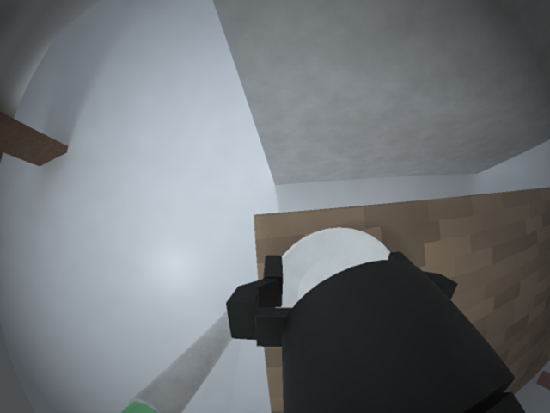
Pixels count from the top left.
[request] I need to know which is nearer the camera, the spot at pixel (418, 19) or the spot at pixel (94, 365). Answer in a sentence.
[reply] From the camera's viewpoint, the closer of the spot at pixel (418, 19) and the spot at pixel (94, 365) is the spot at pixel (418, 19).
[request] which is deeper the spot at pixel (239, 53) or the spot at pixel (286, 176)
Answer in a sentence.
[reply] Measured from the camera, the farther of the spot at pixel (239, 53) and the spot at pixel (286, 176) is the spot at pixel (286, 176).
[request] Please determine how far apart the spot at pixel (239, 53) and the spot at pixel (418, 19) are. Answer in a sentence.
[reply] Measured in 3D, the distance from the spot at pixel (239, 53) to the spot at pixel (418, 19) is 0.24 metres.
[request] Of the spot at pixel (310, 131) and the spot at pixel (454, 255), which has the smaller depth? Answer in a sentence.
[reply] Depth-wise, of the spot at pixel (310, 131) and the spot at pixel (454, 255), the nearer is the spot at pixel (454, 255).
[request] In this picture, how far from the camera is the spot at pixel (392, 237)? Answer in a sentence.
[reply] Measured from the camera, the spot at pixel (392, 237) is 0.25 metres away.
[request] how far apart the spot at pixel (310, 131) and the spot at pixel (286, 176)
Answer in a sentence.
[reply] Taking depth into account, the spot at pixel (310, 131) and the spot at pixel (286, 176) are 0.35 metres apart.
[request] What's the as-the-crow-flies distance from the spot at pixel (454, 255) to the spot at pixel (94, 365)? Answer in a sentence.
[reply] Taking depth into account, the spot at pixel (454, 255) and the spot at pixel (94, 365) are 1.90 metres apart.
